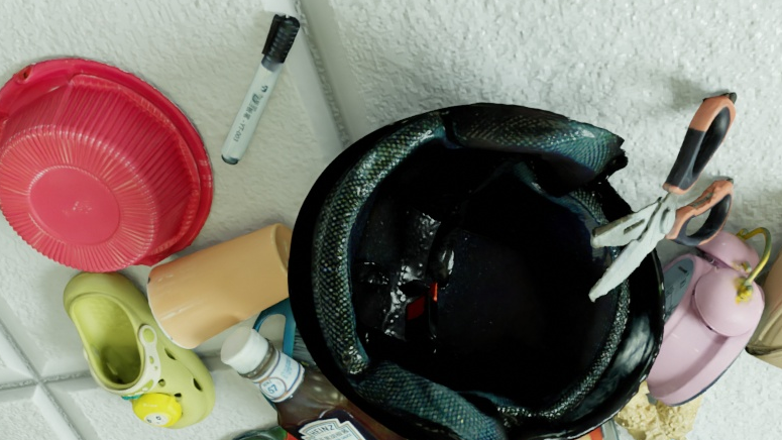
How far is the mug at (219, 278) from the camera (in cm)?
78.7
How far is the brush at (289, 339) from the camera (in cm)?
84.2
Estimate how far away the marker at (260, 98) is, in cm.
69.8
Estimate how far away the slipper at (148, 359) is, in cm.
86.4
